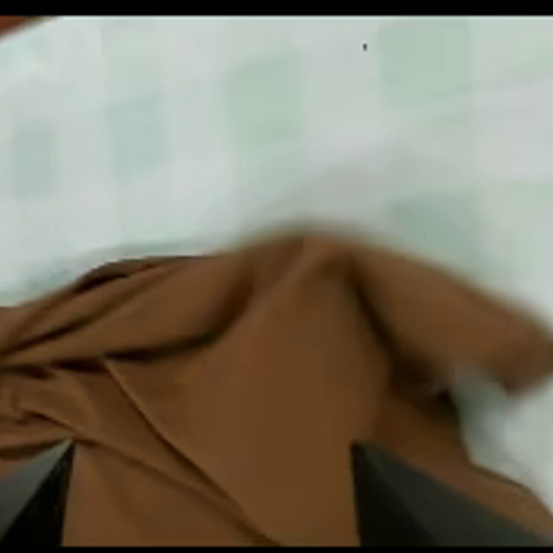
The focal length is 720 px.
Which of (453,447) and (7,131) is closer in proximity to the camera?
(453,447)

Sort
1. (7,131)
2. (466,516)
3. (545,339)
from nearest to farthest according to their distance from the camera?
(466,516)
(545,339)
(7,131)

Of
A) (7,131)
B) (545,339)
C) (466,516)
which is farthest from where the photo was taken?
(7,131)

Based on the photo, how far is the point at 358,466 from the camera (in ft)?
0.61

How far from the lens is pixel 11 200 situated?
1.470ft

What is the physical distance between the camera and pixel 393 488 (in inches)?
6.44

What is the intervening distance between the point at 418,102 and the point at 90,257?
201 mm

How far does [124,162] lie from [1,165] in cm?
9.9

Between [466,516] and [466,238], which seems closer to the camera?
[466,516]

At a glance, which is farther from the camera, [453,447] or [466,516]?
[453,447]

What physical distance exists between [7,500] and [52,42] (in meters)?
0.36

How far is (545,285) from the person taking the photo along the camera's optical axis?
0.31m

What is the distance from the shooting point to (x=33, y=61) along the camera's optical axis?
1.452 ft

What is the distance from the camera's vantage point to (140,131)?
0.41 m

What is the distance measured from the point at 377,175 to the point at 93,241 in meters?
0.17

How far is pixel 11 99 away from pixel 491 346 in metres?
0.33

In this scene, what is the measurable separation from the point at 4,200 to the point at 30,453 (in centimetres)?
16.5

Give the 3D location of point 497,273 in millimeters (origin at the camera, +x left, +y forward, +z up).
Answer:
(-94, 320, 1)

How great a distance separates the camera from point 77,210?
0.42 metres

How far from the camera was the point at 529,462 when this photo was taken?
12.44 inches

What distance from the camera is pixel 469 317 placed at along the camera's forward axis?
11.84 inches

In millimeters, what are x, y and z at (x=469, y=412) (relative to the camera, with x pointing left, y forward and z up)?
(-85, 327, -60)

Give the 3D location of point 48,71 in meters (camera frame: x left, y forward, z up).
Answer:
(0.138, 0.437, 0.125)
